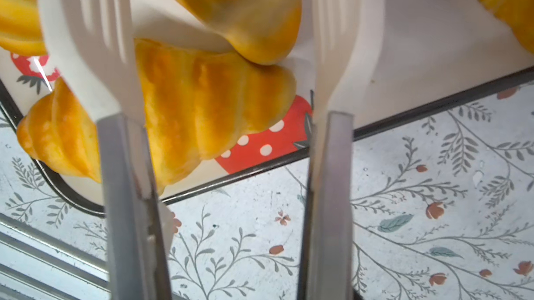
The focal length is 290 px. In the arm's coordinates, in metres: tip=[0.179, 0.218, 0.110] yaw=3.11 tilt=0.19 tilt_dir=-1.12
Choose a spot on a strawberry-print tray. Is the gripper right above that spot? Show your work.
Strawberry-print tray: at (451, 55)
Where the gripper would land: (246, 155)
Gap right in the picture ≈ 0.110 m
Gap up in the picture ≈ 0.057 m
Picture right, in the arm's axes = (cos(yaw), sin(yaw)) = (cos(3.11), sin(3.11)) = (-1.000, 0.032)
Picture up, in the arm's axes = (-sin(yaw), cos(yaw)) = (-0.032, -1.000)
Move = gap right × picture right + gap up × picture up = 0.110 × (-1.000, 0.032) + 0.057 × (-0.032, -1.000) = (-0.112, -0.053) m
Goal = tip + move = (0.179, 0.218) + (-0.112, -0.053) = (0.067, 0.165) m
Length of the move = √((-0.112)² + (-0.053)²) = 0.124 m
Lined up (within 0.02 m)? 0.124 ≥ 0.02, so no
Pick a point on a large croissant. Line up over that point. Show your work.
Large croissant: at (215, 97)
Where the gripper would land: (246, 155)
Gap right in the picture ≈ -0.013 m
Gap up in the picture ≈ 0.041 m
Picture right, in the arm's axes = (cos(yaw), sin(yaw)) = (cos(3.11), sin(3.11)) = (-1.000, 0.032)
Picture up, in the arm's axes = (-sin(yaw), cos(yaw)) = (-0.032, -1.000)
Move = gap right × picture right + gap up × picture up = -0.013 × (-1.000, 0.032) + 0.041 × (-0.032, -1.000) = (0.012, -0.041) m
Goal = tip + move = (0.179, 0.218) + (0.012, -0.041) = (0.191, 0.177) m
Length of the move = √(0.012² + (-0.041)²) = 0.043 m
Lined up to begin with (within 0.02 m)? 0.043 ≥ 0.02, so no
